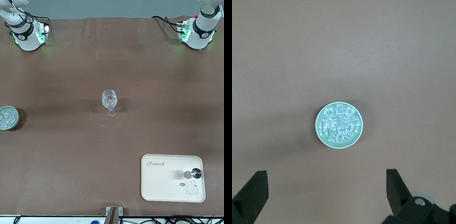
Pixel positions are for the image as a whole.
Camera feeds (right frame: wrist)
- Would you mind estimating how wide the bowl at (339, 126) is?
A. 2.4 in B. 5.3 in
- B
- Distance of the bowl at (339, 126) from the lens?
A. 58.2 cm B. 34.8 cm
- A
